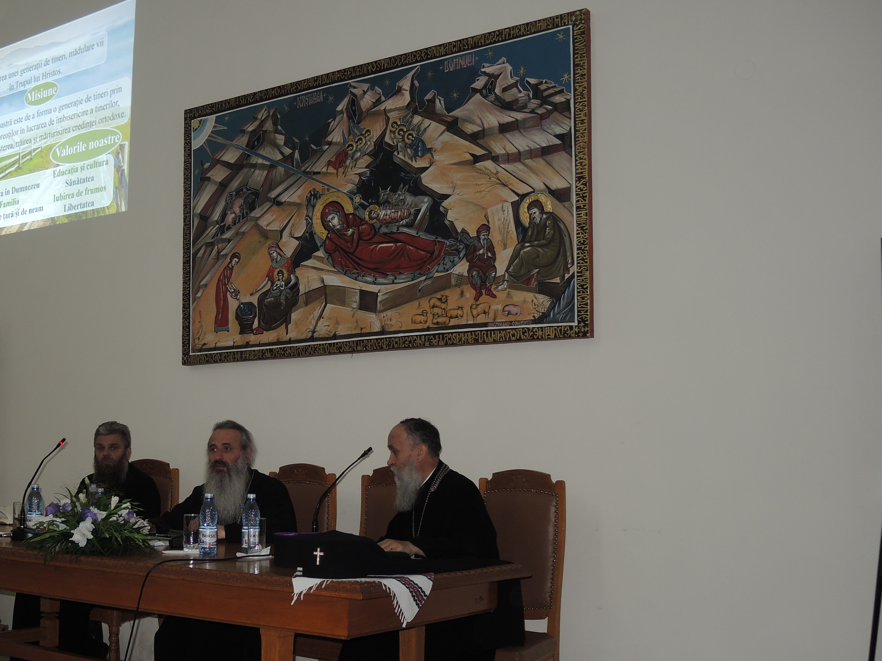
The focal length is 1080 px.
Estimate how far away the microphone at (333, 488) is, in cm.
383.5
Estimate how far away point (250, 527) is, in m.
3.863
